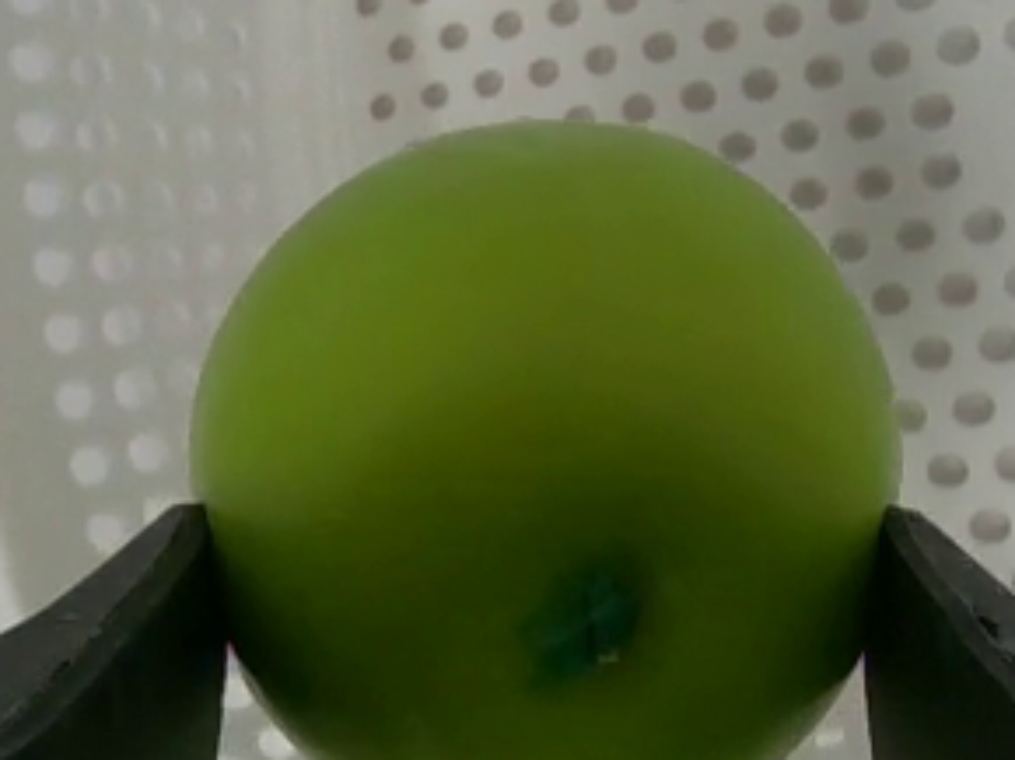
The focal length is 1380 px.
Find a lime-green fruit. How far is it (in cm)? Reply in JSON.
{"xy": [547, 457], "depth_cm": 11.8}
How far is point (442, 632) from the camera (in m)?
0.121
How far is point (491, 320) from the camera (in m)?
0.119
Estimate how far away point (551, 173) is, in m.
0.127
